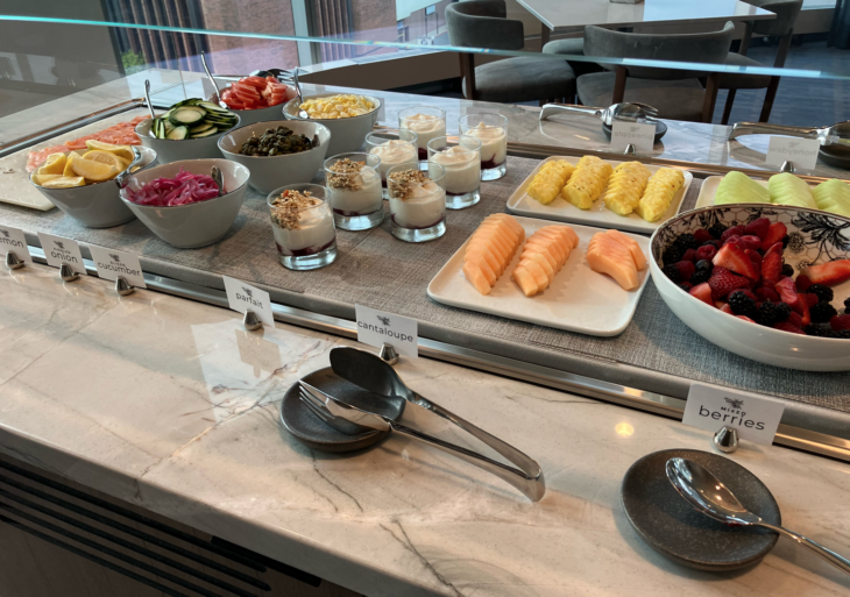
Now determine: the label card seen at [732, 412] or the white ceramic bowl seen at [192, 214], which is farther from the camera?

The white ceramic bowl.

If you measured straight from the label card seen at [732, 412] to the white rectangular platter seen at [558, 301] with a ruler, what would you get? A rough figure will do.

Roughly 228 millimetres.

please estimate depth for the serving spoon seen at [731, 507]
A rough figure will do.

Roughly 704 millimetres.

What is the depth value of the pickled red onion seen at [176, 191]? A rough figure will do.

Roughly 1055 millimetres.

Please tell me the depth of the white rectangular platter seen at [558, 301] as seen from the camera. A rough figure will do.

Roughly 917 millimetres.

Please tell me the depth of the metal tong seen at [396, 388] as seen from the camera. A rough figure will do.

Roughly 838 millimetres.

